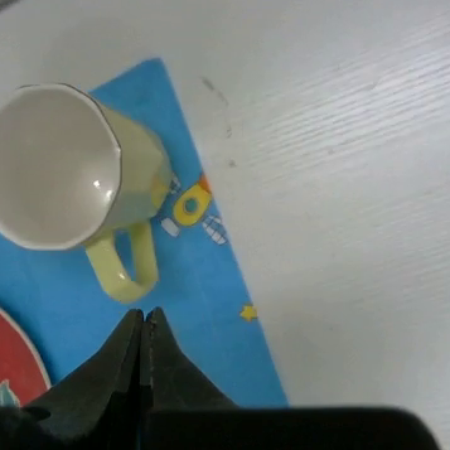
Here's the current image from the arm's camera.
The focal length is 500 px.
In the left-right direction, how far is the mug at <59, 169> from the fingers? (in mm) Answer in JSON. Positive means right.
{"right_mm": -52}
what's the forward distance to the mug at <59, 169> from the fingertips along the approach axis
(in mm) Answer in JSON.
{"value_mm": 132}
